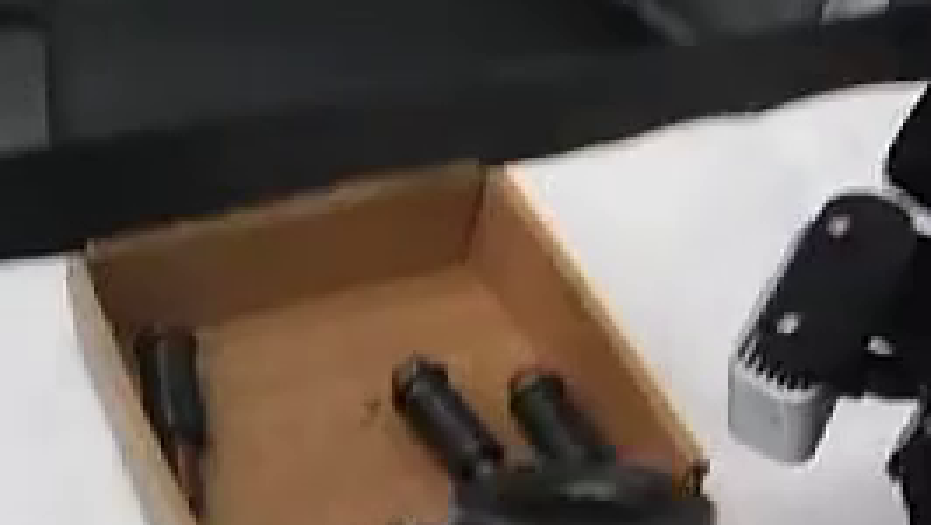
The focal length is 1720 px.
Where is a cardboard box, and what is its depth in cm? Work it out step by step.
Pixel: (306, 295)
Edges: (137, 484), (581, 277)
Size in pixels = √((581 − 137)² + (484 − 277)²) = 490 px
Physical size ≈ 16.1 cm
Depth = focal length × physical size ÷ size in pixels = 1720 × 16.1 ÷ 490 = 56.5 cm
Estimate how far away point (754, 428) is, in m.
0.417
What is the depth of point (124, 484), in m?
0.536
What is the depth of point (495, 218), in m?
0.617
